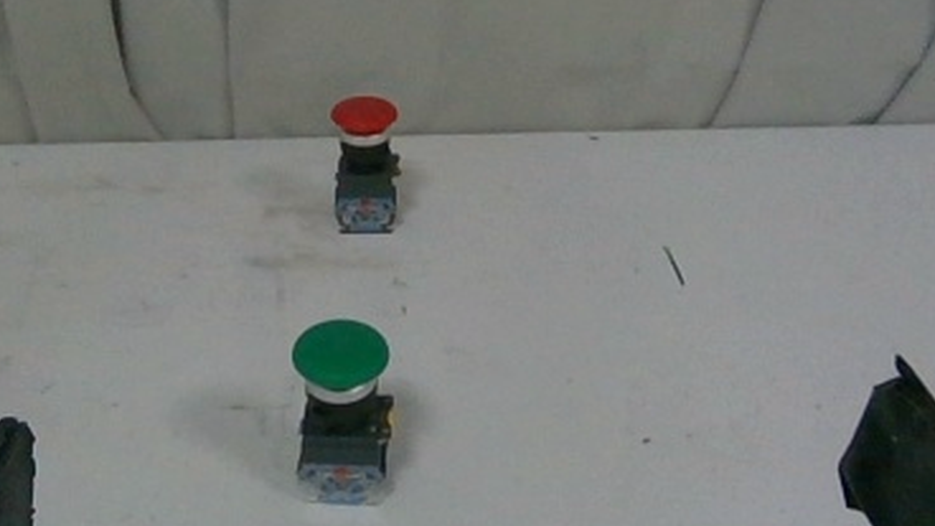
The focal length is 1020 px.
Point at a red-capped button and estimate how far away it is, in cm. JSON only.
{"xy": [362, 118], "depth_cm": 57.5}
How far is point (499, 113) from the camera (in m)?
0.693
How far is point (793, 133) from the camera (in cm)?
69.7
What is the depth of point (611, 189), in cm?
64.2
